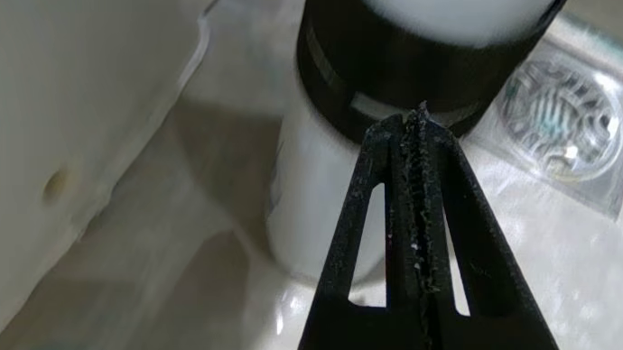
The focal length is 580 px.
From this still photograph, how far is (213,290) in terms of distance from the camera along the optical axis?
0.280 metres

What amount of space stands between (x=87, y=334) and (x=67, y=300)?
0.060 feet

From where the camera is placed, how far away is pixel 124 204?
29.2 cm

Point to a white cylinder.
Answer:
[320,198]

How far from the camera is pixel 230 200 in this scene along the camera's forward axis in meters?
0.302

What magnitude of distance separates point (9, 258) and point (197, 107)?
124 millimetres

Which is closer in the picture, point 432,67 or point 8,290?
point 432,67

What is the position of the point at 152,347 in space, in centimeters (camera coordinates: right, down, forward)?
(-7.1, 7.7, 26.4)

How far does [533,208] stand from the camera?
32.7 cm

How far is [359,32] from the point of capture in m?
0.125

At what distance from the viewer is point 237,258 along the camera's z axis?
11.33 inches

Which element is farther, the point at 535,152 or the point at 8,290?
the point at 535,152

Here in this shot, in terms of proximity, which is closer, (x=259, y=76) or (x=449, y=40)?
(x=449, y=40)

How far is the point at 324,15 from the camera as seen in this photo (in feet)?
0.437

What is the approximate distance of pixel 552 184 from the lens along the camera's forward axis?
33.7cm

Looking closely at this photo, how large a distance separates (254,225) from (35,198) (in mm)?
101

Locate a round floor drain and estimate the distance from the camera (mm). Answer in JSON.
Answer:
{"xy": [564, 119], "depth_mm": 362}

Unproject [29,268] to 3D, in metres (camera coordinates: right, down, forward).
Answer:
(-0.122, 0.040, 0.257)

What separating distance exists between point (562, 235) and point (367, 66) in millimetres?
240
